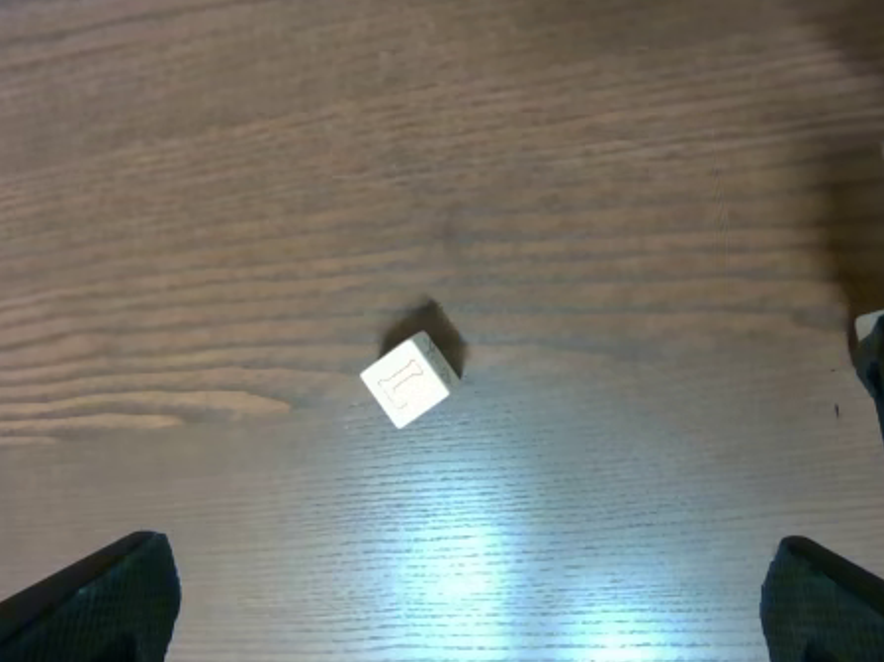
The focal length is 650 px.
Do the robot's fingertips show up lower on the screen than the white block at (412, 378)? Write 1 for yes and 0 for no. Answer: 1.
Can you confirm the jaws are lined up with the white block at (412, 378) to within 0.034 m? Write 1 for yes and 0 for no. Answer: 0
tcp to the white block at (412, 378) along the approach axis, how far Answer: About 0.175 m, forward only.
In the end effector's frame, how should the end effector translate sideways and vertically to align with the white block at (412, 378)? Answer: Go 0.022 m left and 0.066 m down.
